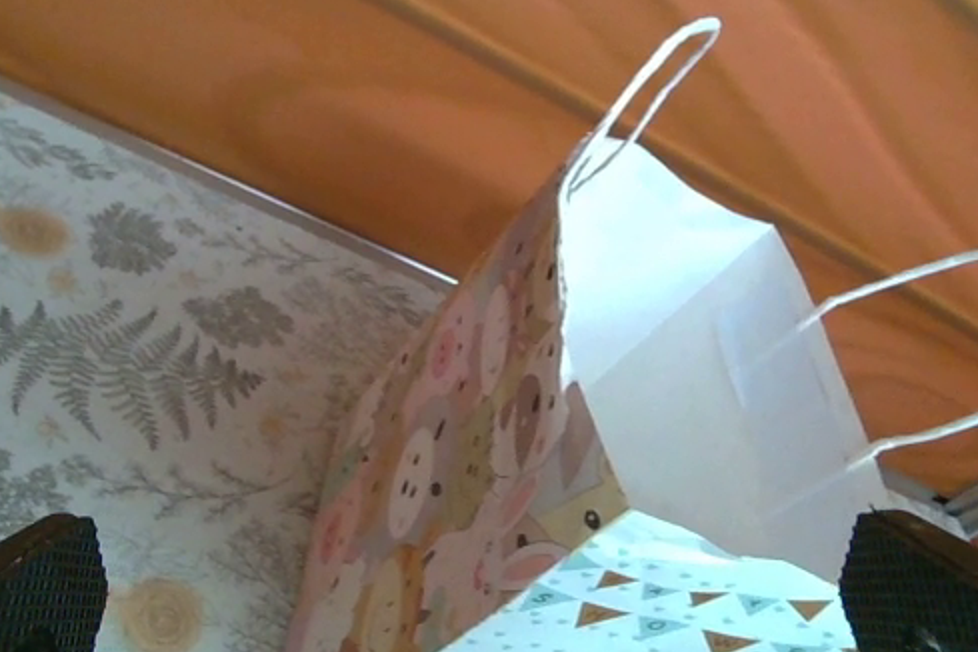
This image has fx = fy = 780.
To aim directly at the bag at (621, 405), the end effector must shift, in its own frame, down.
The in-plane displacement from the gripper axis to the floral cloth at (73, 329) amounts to 9 in to the left and 6 in down.
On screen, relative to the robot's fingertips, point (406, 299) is higher.
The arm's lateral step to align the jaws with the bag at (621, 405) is 3 in to the right.
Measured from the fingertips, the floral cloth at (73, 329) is 17 in away.
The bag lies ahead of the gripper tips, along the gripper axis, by 10 in.
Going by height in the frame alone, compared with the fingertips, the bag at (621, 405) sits higher.
